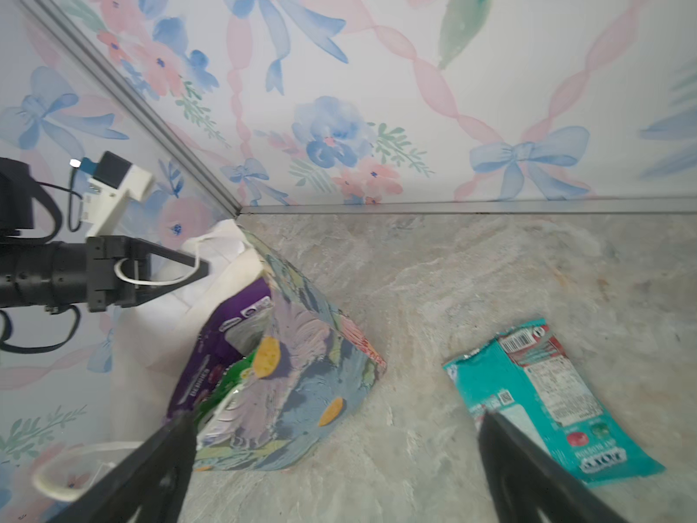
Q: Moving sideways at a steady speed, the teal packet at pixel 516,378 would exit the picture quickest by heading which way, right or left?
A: Right.
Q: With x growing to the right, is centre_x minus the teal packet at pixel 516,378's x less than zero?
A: Yes.
